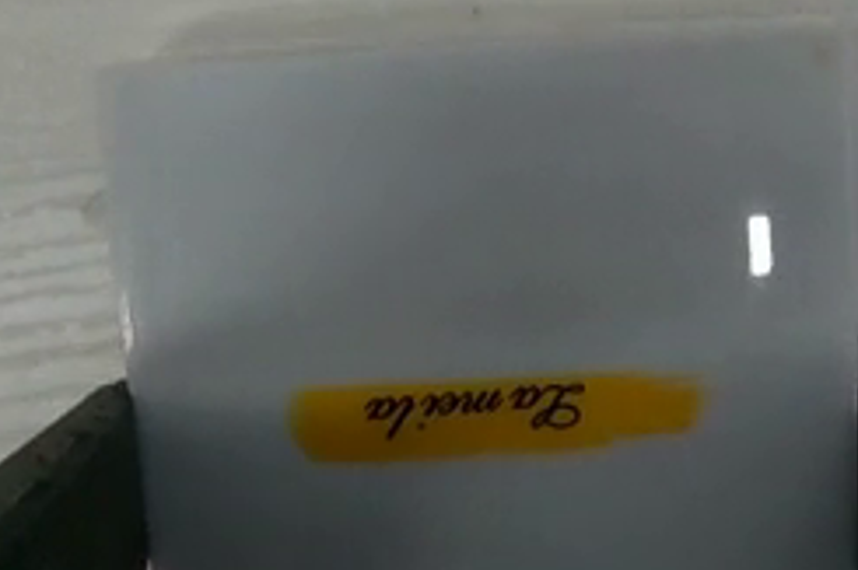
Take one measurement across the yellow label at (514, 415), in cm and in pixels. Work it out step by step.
Real size ≈ 4.0 cm
Edges: (292, 429), (697, 405)
Size in the image = √((697 - 292)² + (429 - 405)²) = 406 px
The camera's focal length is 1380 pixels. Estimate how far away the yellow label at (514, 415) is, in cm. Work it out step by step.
Distance from the camera = focal length · real size / size in the image = 1380 · 4.0 / 406 = 13.6 cm
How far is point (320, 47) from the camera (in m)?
0.145
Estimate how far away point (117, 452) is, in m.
0.131
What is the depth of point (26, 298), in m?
0.153
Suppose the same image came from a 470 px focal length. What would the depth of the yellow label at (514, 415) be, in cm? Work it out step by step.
Distance from the camera = focal length · real size / size in the image = 470 · 4.0 / 406 = 4.6 cm
